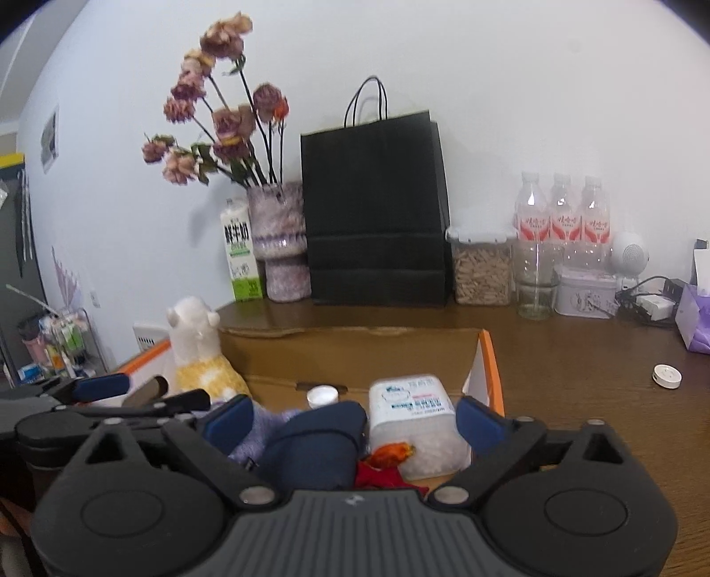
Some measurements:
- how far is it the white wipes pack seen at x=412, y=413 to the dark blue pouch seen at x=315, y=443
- 7.3 cm
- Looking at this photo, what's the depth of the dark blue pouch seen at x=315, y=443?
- 18.9 cm
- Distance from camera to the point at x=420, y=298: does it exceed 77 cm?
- No
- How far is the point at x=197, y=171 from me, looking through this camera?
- 56.3 cm
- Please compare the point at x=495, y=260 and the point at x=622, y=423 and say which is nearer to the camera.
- The point at x=622, y=423
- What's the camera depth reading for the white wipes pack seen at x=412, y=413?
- 22.3 cm
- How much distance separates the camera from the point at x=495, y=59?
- 43.1 cm
